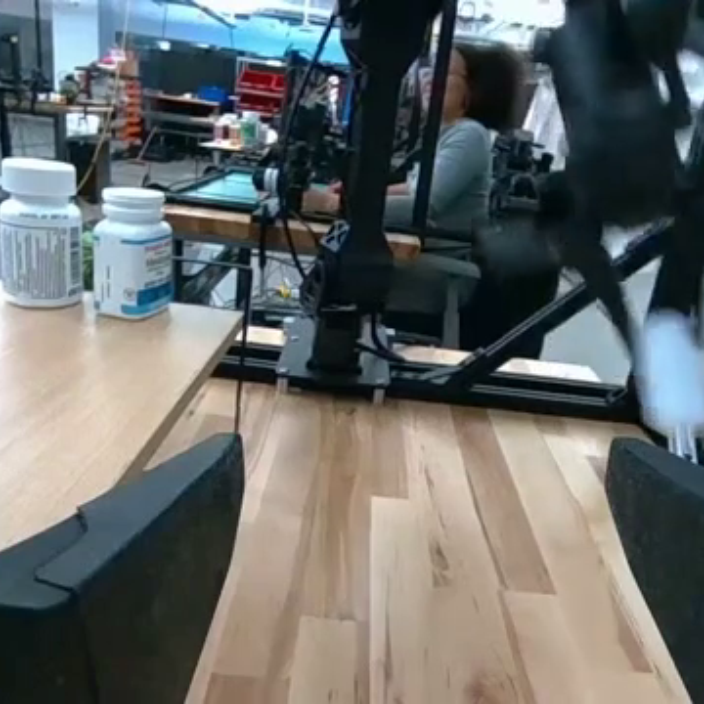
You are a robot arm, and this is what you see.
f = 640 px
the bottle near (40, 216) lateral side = Left.
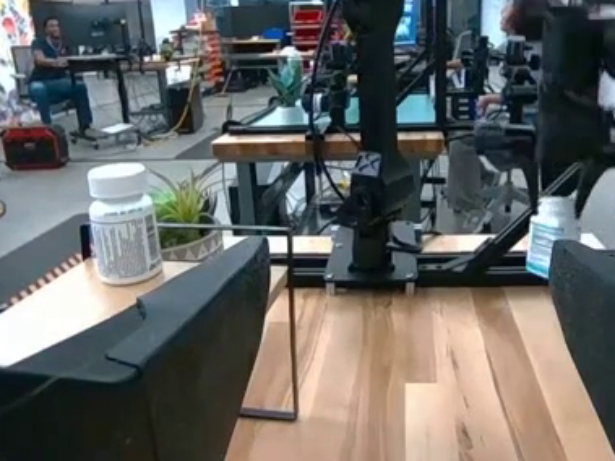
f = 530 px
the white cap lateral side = Left.
